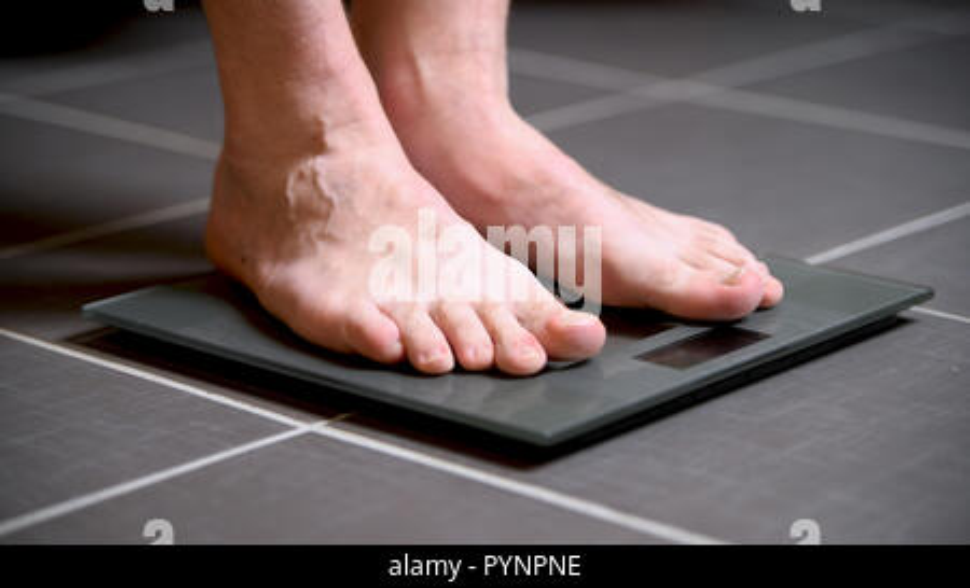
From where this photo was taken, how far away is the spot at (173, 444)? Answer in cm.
110.0 cm.
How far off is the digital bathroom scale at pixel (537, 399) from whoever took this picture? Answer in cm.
110.2 cm.
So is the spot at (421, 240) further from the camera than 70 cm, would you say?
Yes.
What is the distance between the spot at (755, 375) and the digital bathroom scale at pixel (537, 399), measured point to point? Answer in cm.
12.3 cm.
